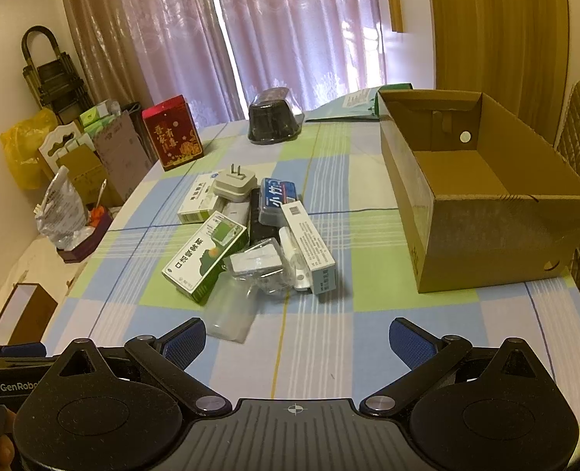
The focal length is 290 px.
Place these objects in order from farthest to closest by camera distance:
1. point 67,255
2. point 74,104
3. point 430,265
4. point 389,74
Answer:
point 74,104
point 389,74
point 67,255
point 430,265

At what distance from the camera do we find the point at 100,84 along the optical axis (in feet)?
4.895

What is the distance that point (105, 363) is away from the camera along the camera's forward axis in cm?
6.3

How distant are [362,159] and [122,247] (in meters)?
0.477

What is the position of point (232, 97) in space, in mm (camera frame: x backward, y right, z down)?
(-1515, -333, -795)

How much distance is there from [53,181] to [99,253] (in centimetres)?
78.9

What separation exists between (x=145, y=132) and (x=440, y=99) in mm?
1862

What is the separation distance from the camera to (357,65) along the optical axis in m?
1.328

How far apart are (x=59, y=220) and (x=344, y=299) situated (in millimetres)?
1239

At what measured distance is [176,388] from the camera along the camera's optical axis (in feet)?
0.196

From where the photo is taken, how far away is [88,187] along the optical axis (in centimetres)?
109.2

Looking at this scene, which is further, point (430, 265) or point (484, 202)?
point (430, 265)

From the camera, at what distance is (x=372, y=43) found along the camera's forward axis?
1214 mm

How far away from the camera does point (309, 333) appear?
11.42 inches

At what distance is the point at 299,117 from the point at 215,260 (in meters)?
0.483

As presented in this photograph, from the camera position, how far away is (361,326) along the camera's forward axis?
28.4cm

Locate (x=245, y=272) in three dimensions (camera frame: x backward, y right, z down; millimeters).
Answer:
(-305, -47, 39)

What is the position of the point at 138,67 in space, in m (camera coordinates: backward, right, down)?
(-1.391, -0.929, -1.047)

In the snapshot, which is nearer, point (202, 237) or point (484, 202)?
point (484, 202)

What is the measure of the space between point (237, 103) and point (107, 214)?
0.943m

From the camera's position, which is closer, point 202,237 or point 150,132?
point 202,237

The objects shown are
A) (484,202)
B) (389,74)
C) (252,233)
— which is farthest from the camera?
(389,74)

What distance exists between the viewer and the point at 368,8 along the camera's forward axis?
107.9 cm
